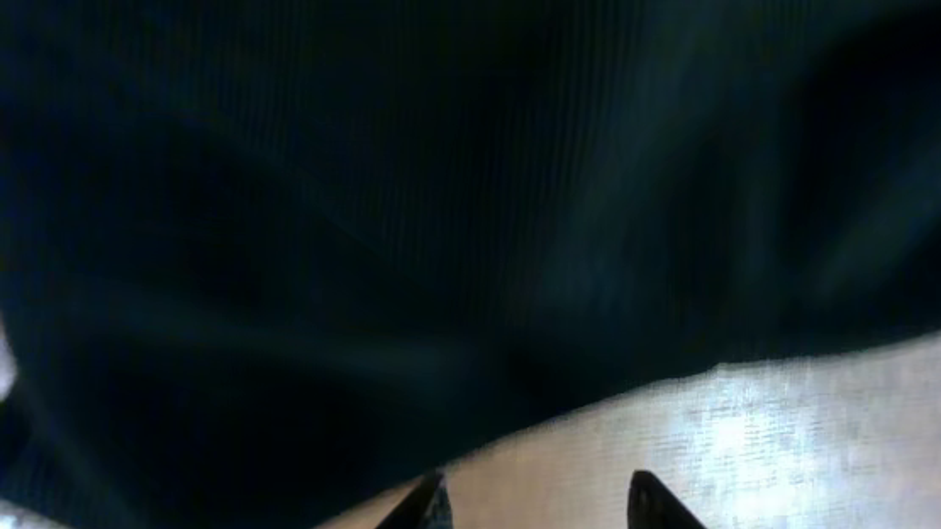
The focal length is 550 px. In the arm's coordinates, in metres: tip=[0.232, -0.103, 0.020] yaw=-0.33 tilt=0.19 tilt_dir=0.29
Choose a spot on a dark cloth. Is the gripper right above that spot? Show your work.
Dark cloth: pixel (394, 221)
Going straight down, the gripper lands at: (519, 413)
Offset right in the image ~ -0.023 m
Offset up in the image ~ 0.044 m
Image right, in the arm's axes = (cos(yaw), sin(yaw)) = (cos(-0.33), sin(-0.33)) = (0.946, -0.324)
Image up, in the arm's axes = (-sin(yaw), cos(yaw)) = (0.324, 0.946)
Move = offset right * image right + offset up * image up = -0.023 * (0.946, -0.324) + 0.044 * (0.324, 0.946) = (-0.008, 0.049) m
New position = tip + move = (0.232, -0.103) + (-0.008, 0.049) = (0.224, -0.054) m
Length of the move = sqrt((-0.008)**2 + 0.049**2) = 0.050 m
Lined up (within 0.02 m)? 0.050 >= 0.02, so no
